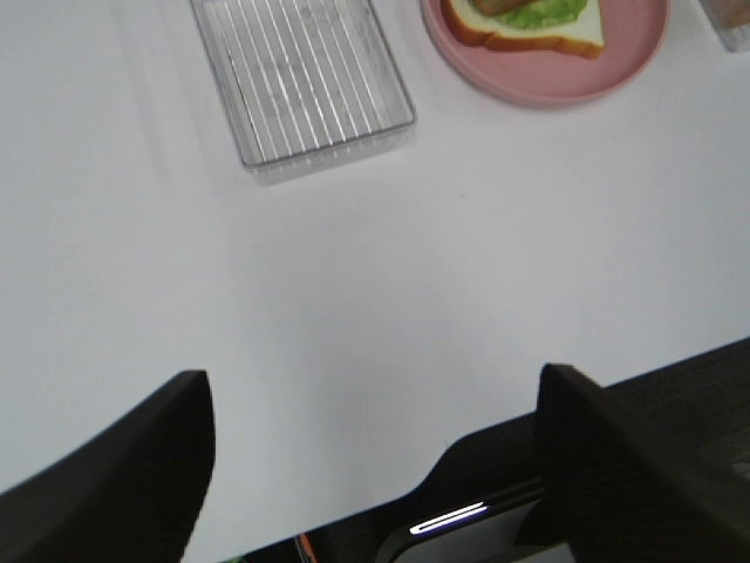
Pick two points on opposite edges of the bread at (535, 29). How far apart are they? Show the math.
Real span ≈ 12.5 cm
Opposite edges: (449, 29), (601, 29)
Span in the image = 601 - 449 = 152 px
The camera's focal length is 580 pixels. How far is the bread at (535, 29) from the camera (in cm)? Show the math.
Depth = focal length × real span / span in the image = 580 × 12.5 / 152 = 47.7 cm
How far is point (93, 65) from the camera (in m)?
0.47
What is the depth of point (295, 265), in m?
0.44
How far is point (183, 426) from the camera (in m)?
0.10
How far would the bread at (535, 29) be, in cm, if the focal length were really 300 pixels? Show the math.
Depth = focal length × real span / span in the image = 300 × 12.5 / 152 = 24.7 cm
